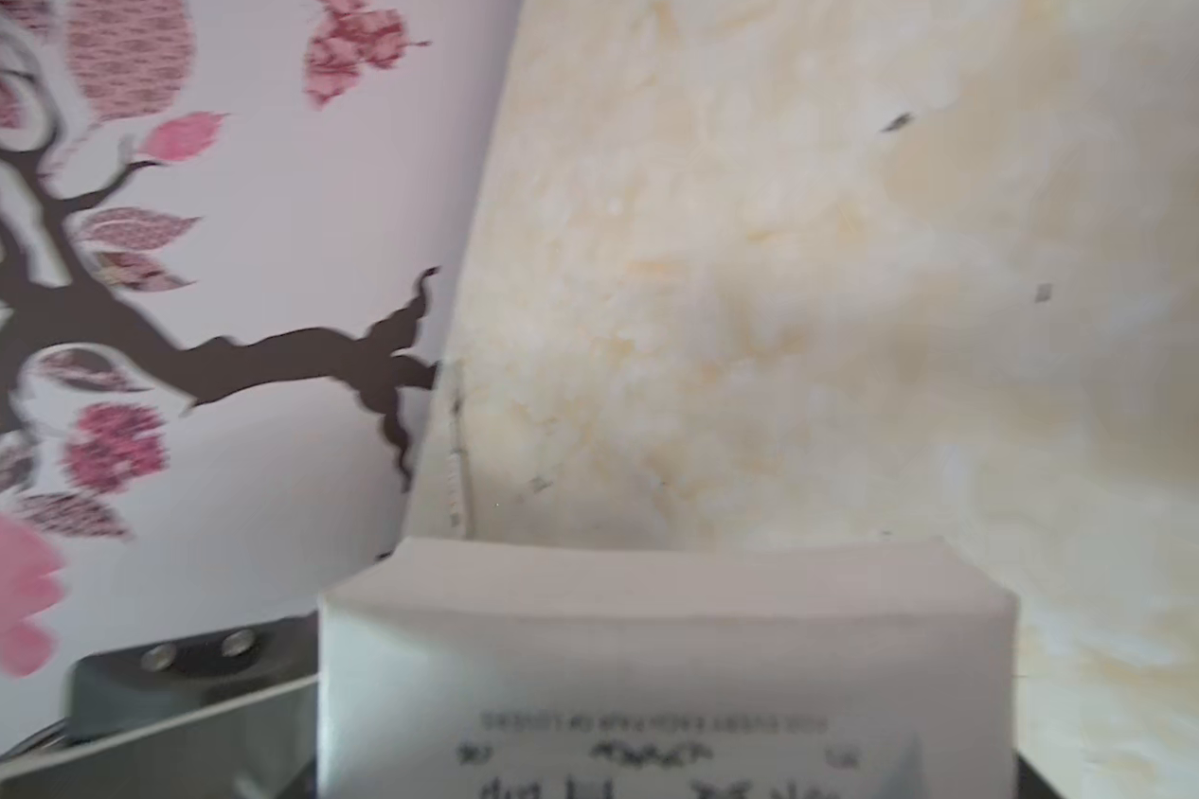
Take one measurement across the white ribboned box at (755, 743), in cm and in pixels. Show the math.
Physical size ≈ 7.1 cm
Edge pixels: (320, 741), (1012, 745)
Size in pixels = √((1012 - 320)² + (745 - 741)²) = 692 px
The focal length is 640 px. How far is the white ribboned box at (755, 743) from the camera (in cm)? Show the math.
Depth = focal length · physical size / size in pixels = 640 · 7.1 / 692 = 6.6 cm
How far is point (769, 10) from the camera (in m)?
0.359
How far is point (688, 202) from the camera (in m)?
0.390
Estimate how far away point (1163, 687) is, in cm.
17.1
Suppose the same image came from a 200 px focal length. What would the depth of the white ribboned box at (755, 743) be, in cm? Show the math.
Depth = focal length · physical size / size in pixels = 200 · 7.1 / 692 = 2.1 cm
